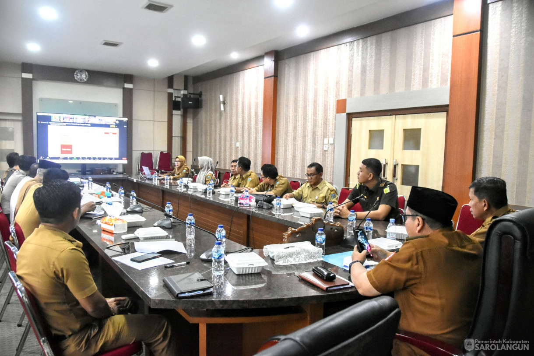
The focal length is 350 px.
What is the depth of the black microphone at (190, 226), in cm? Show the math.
Edges: (165, 211), (207, 261)
True size across the line of sight: about 33.9 cm
Apparent size = sqrt((207 - 165)^2 + (261 - 211)^2) = 65 px
Depth = focal length * true size / apparent size = 350 * 33.9 / 65 = 182.5 cm
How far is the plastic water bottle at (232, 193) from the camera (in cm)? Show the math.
Edges: (232, 185), (232, 205)
True size across the line of sight: about 22.7 cm
Apparent size = 205 - 185 = 20 px
Depth = focal length * true size / apparent size = 350 * 22.7 / 20 = 397.2 cm
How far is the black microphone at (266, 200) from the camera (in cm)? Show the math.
Edges: (254, 196), (276, 196)
True size across the line of sight: about 22.0 cm
Apparent size = 276 - 254 = 22 px
Depth = focal length * true size / apparent size = 350 * 22.0 / 22 = 350.0 cm
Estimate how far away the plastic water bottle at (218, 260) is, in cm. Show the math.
Edges: (218, 240), (217, 275)
True size across the line of sight: about 16.8 cm
Apparent size = sqrt((218 - 217)^2 + (275 - 240)^2) = 35 px
Depth = focal length * true size / apparent size = 350 * 16.8 / 35 = 168.0 cm
